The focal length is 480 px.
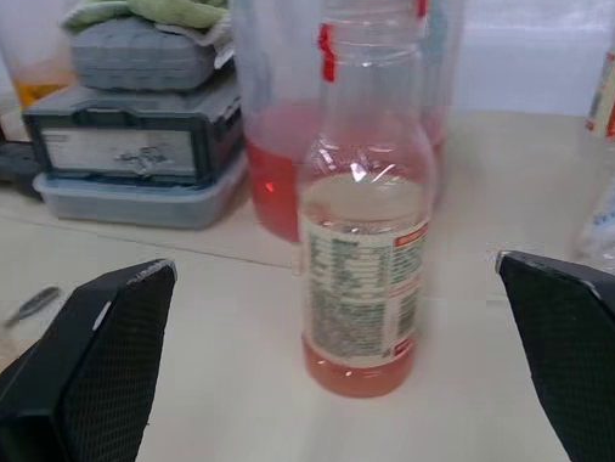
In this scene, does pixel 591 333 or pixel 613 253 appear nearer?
pixel 591 333

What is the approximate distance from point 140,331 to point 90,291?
1.1 cm

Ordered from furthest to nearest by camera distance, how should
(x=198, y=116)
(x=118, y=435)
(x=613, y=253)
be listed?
(x=198, y=116), (x=613, y=253), (x=118, y=435)

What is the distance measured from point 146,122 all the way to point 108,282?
1.076ft

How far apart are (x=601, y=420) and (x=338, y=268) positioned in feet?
0.49

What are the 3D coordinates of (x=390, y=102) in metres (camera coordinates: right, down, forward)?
(0.033, -0.051, 0.190)

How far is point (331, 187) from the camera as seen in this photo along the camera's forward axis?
0.677 feet

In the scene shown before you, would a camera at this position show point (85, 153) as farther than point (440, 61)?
Yes

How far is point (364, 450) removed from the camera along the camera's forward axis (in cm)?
22.7

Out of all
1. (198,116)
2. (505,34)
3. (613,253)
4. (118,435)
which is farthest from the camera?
(505,34)

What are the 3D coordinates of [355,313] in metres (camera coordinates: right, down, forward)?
(0.023, 0.039, 0.228)

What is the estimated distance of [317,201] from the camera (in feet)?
0.69

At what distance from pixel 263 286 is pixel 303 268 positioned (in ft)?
0.35

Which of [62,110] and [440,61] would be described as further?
[62,110]

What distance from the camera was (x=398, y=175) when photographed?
19.8 cm

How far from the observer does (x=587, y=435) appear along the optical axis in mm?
76

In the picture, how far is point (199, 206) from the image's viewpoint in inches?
15.17

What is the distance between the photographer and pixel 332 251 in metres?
0.22

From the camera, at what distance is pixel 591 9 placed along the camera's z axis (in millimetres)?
584

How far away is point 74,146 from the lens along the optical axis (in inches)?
15.64

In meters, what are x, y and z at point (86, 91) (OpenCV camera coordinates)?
(-0.202, -0.127, 0.427)

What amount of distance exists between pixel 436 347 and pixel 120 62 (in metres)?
0.34
